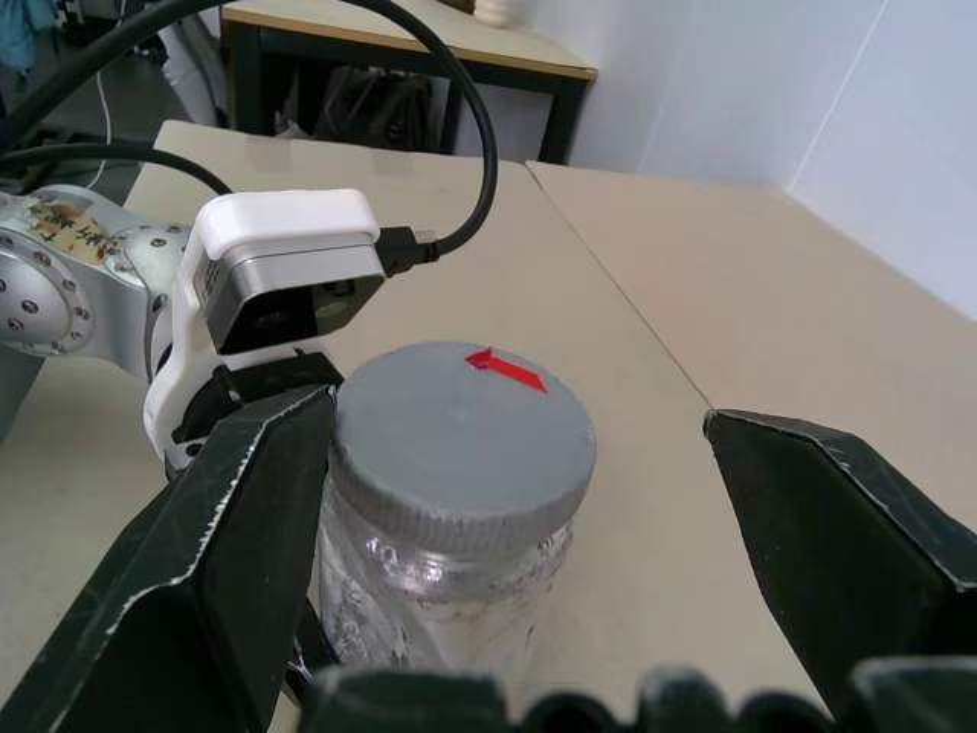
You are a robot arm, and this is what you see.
Question: Does a 3 centimeters opening suffice to grasp the grey lid across its width?
Answer: nope

Question: How far does the red strip lie from the point of view of this shot? In cm, please. Leave out the unit.
Answer: 12.3

